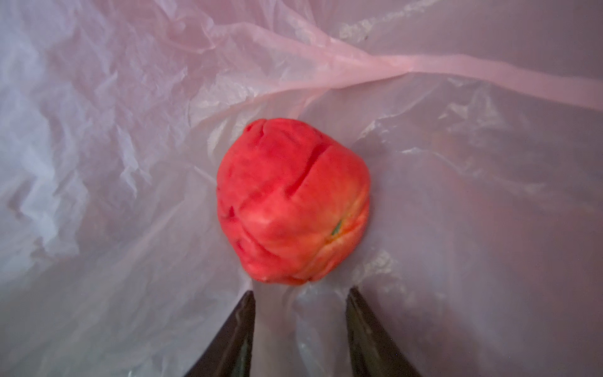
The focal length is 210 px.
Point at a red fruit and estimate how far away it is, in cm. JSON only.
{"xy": [294, 202], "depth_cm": 8.1}
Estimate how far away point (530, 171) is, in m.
0.091
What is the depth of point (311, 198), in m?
0.083
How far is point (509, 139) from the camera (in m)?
0.101
